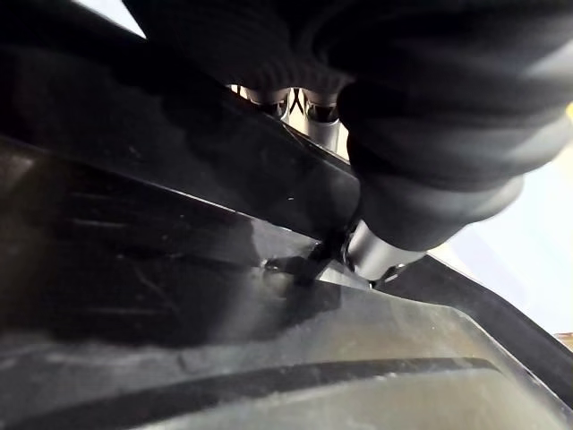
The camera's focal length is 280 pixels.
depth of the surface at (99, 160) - 10.4 cm.
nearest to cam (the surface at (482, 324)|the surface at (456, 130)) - The surface at (456, 130).
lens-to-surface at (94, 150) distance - 10.1 cm.
